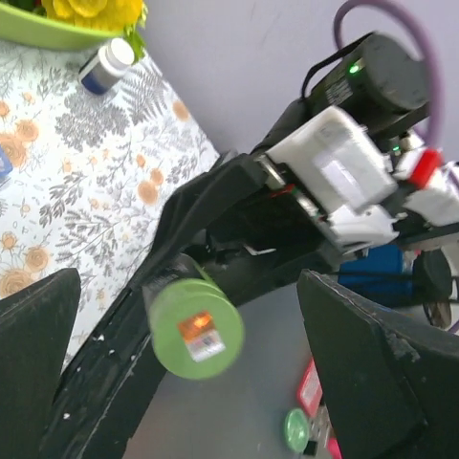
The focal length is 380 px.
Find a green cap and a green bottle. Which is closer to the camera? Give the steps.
Green cap: pixel (296, 423), depth ≈ 71.4 cm
Green bottle: pixel (196, 325), depth ≈ 20.2 cm
Comparison: 20.2 < 71.4
Closer: green bottle
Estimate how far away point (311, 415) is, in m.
0.757
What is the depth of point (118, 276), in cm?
53.2
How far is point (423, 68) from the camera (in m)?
0.245
